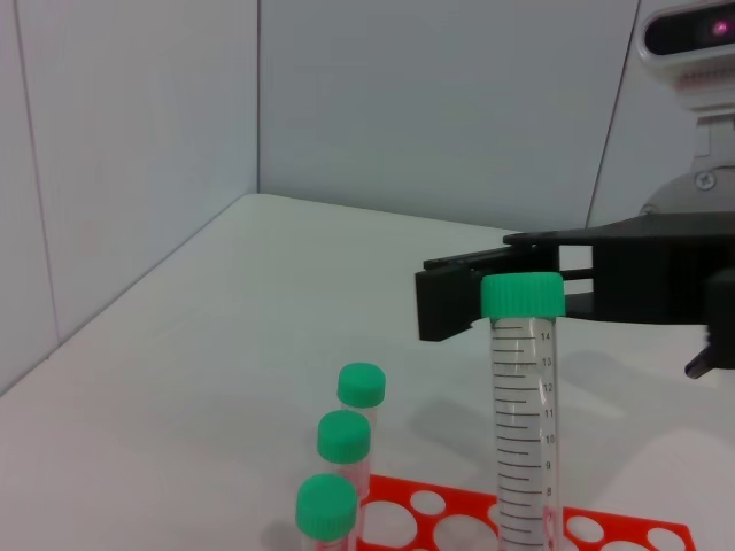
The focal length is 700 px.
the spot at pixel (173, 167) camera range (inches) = 24.2
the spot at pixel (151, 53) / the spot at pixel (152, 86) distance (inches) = 1.0
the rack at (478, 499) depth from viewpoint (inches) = 13.0
